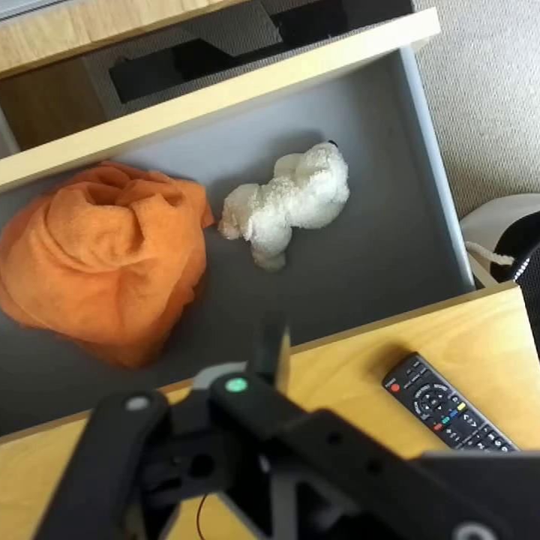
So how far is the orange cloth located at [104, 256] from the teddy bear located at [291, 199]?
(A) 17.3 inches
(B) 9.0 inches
B
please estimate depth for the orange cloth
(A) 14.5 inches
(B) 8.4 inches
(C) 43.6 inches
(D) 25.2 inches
D
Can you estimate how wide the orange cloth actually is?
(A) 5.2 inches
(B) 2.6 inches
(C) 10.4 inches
C
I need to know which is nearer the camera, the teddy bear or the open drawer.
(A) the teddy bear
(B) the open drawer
B
